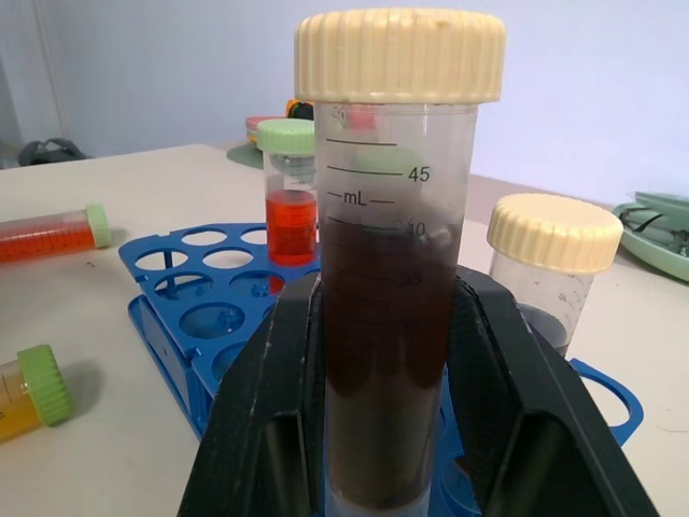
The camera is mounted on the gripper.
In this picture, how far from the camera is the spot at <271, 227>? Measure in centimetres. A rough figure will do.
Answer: 23 cm.
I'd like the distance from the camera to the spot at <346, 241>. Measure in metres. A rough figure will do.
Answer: Around 0.07 m.
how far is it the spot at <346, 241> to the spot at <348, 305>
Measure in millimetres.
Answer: Approximately 12 mm.
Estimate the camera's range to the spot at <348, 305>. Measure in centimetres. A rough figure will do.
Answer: It's roughly 8 cm from the lens.
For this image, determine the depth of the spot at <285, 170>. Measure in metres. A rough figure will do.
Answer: 0.21 m from the camera.
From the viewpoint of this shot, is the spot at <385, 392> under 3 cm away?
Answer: No
